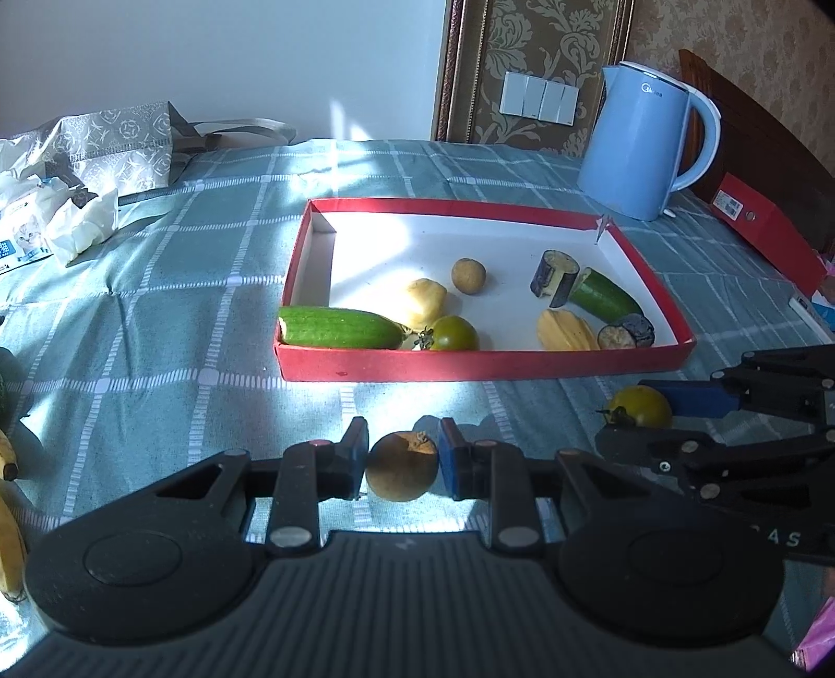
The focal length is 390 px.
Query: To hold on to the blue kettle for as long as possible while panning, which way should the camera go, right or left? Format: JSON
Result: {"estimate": "right"}
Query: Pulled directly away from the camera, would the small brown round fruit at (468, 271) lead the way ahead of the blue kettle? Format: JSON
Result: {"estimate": "no"}
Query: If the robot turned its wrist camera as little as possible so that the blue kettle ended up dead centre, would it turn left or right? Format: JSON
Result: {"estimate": "right"}
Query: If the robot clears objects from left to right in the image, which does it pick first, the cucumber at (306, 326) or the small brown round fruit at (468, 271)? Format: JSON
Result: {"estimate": "the cucumber"}
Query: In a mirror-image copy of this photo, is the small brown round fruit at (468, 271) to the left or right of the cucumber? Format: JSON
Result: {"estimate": "left"}
